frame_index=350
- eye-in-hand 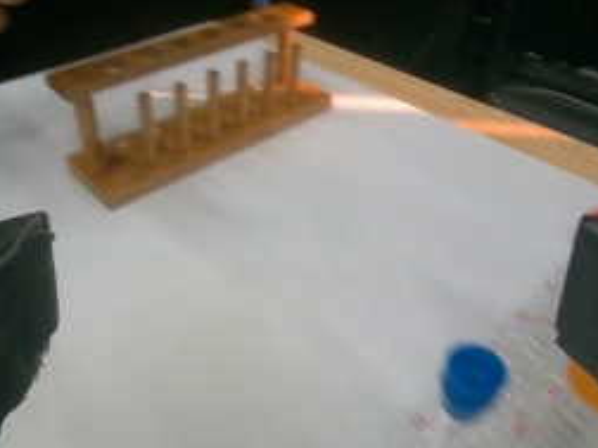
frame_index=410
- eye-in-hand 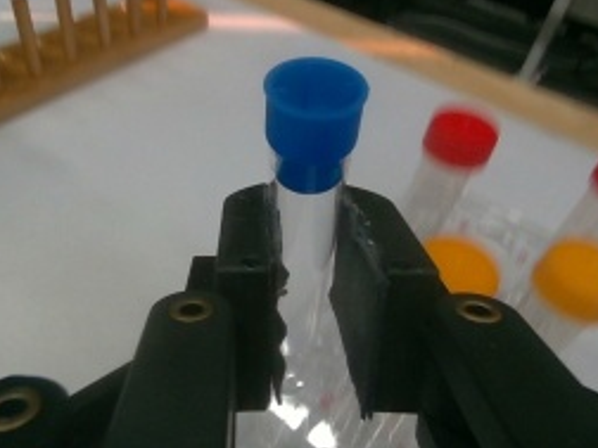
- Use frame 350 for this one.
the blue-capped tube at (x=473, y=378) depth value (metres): 0.15
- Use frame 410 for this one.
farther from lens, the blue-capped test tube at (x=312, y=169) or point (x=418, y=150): point (x=418, y=150)
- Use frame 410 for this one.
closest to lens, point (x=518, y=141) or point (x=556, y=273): point (x=556, y=273)
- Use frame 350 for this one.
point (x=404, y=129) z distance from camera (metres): 0.47
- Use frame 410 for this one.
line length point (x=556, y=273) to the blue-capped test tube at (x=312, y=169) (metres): 0.09
